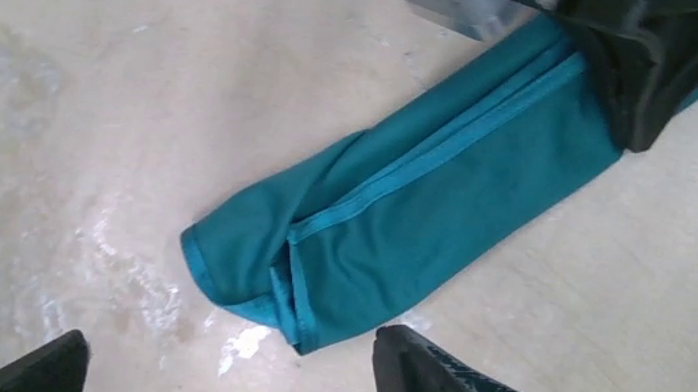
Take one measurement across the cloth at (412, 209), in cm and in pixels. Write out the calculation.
Actual size ≈ 8.7 cm
Endpoints: (366, 130), (451, 275)
Size in pixels = sqrt((451 - 366)^2 + (275 - 130)^2) = 168 px
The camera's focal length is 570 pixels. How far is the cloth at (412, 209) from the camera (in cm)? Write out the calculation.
Distance from the camera = focal length * actual size / size in pixels = 570 * 8.7 / 168 = 29.5 cm
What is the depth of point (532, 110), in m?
0.271
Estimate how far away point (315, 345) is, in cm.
30.0
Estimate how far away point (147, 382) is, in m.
0.327
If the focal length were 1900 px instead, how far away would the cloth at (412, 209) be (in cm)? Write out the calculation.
Distance from the camera = focal length * actual size / size in pixels = 1900 * 8.7 / 168 = 98.4 cm
